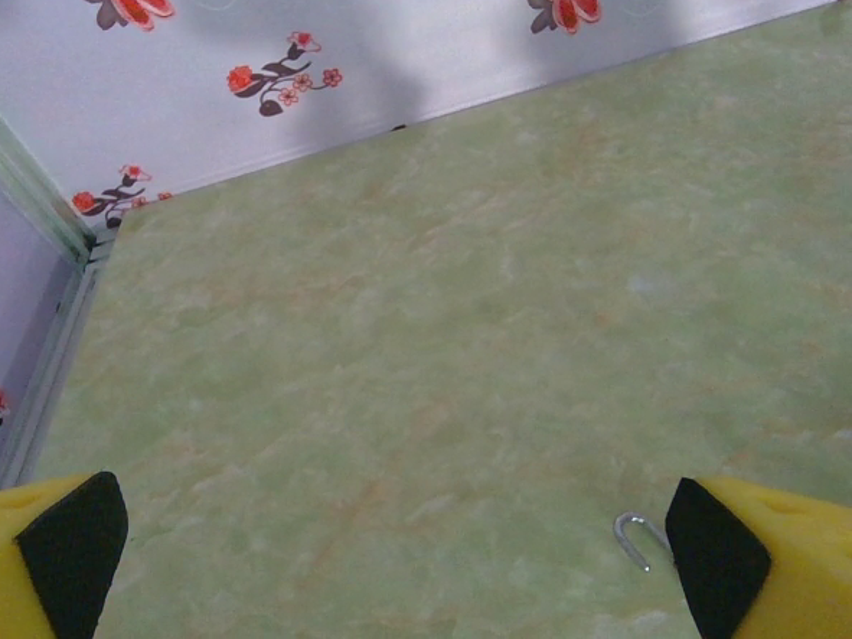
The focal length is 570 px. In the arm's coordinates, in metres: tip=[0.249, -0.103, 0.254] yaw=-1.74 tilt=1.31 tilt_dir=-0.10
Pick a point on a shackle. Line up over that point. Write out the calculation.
Shackle: at (633, 538)
Where the gripper would land: below the picture
Gap right in the picture ≈ 0.073 m
Gap up in the picture ≈ 0.075 m
Picture right, in the arm's axes = (cos(yaw), sin(yaw)) = (cos(-1.74), sin(-1.74)) = (-0.168, -0.986)
Picture up, in the arm's axes = (-sin(yaw), cos(yaw)) = (0.986, -0.168)
Move = gap right × picture right + gap up × picture up = 0.073 × (-0.168, -0.986) + 0.075 × (0.986, -0.168) = (0.062, -0.085) m
Target = tip + move = (0.249, -0.103) + (0.062, -0.085) = (0.311, -0.188) m
Length of the move = √(0.062² + (-0.085)²) = 0.105 m
Lined up before the move (within 0.02 m)? 0.105 ≥ 0.02, so no
